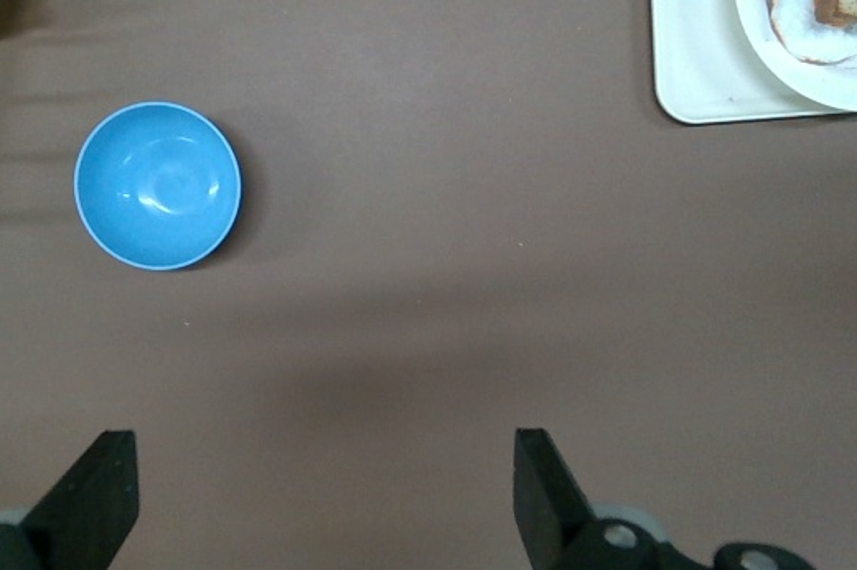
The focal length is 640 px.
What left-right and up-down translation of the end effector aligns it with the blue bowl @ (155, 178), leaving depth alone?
left 17.2cm, up 4.8cm
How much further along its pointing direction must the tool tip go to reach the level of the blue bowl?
38.8cm
